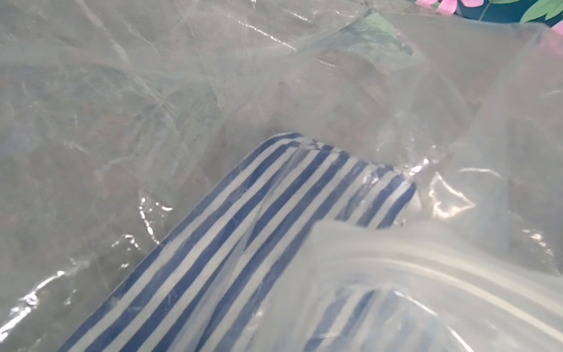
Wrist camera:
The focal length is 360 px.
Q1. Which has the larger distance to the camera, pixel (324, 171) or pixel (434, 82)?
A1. pixel (434, 82)

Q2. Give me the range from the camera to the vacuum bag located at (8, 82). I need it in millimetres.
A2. around 204 millimetres

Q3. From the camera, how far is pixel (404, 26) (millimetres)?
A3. around 340 millimetres

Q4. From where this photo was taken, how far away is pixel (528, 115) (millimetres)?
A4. around 319 millimetres

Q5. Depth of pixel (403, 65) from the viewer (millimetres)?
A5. around 310 millimetres

